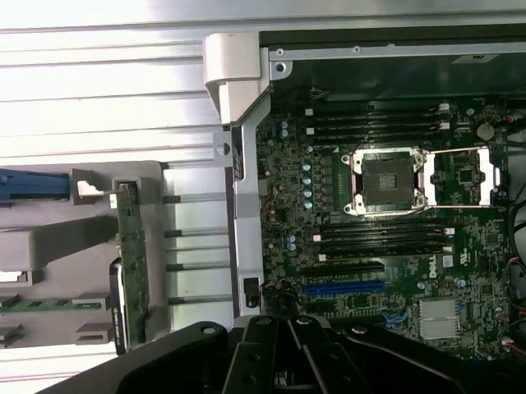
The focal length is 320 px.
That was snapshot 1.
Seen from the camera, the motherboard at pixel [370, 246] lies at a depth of 0.362 m.
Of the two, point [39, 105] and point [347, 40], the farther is point [39, 105].
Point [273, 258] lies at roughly 0.363 m from the camera.
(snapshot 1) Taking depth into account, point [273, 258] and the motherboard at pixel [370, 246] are 0.110 m apart.
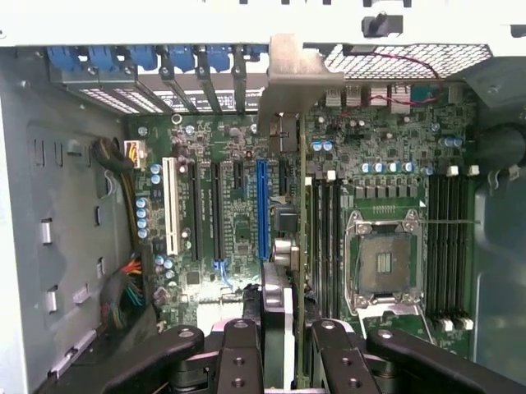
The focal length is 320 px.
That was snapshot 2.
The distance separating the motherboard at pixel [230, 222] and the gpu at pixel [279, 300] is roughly 0.179 m.
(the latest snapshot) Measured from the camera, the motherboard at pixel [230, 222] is 0.299 m away.
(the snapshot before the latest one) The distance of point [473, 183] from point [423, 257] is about 0.099 m.
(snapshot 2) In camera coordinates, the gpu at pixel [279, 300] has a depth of 0.124 m.
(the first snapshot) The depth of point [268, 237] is 0.360 m.
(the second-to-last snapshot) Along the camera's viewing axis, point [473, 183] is 0.358 m out.
